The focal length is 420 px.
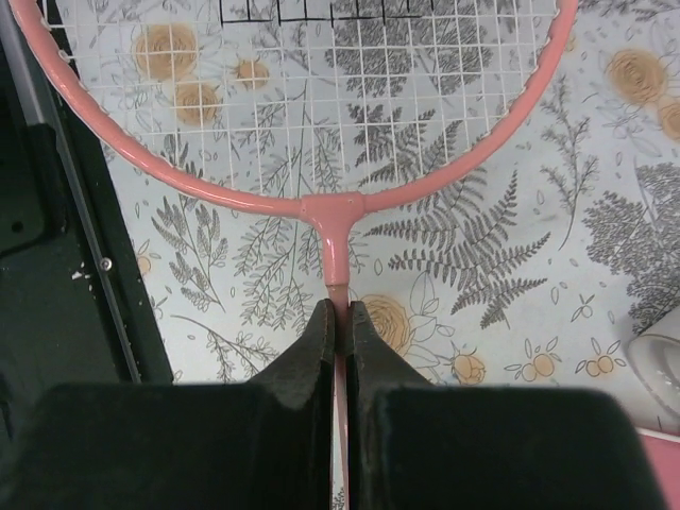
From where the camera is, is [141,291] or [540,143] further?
[540,143]

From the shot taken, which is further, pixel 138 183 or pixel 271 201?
pixel 138 183

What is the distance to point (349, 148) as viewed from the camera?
0.829 ft

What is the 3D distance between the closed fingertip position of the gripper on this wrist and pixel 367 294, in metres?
0.091

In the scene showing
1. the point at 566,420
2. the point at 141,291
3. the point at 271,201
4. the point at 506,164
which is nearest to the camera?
the point at 566,420

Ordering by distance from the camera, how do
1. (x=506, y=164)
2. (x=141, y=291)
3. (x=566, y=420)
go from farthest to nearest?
1. (x=506, y=164)
2. (x=141, y=291)
3. (x=566, y=420)

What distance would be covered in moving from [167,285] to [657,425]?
29.0 centimetres

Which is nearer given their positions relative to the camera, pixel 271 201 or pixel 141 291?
pixel 271 201

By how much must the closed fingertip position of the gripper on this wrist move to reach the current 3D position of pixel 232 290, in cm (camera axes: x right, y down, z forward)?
(-6.2, -0.2, 8.7)

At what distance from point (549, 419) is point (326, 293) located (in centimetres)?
20.8

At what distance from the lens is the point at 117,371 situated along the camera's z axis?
0.741ft

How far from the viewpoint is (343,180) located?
249 millimetres

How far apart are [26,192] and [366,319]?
8.86 inches

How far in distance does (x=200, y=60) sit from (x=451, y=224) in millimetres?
186

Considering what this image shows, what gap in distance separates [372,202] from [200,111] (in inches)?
6.48

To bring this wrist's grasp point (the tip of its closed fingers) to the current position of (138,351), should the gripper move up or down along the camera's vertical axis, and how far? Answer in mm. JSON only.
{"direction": "down", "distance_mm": 31}

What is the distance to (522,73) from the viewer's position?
266 mm

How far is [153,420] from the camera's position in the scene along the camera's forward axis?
0.106ft

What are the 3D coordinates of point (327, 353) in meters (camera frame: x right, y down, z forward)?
(-0.004, 0.022, 0.097)

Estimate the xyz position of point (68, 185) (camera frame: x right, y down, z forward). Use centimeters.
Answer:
(-16.3, -4.4, 24.3)

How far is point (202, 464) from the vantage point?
0.099 feet

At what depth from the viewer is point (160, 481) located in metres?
0.030

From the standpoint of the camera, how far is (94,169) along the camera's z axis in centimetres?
24.5

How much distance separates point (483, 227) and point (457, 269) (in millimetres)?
30

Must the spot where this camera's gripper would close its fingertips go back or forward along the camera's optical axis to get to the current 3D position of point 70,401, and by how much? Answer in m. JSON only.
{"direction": "back", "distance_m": 0.116}

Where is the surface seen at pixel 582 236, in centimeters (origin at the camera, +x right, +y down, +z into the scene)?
(14.4, -1.4, 25.0)

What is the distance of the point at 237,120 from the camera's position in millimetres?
253
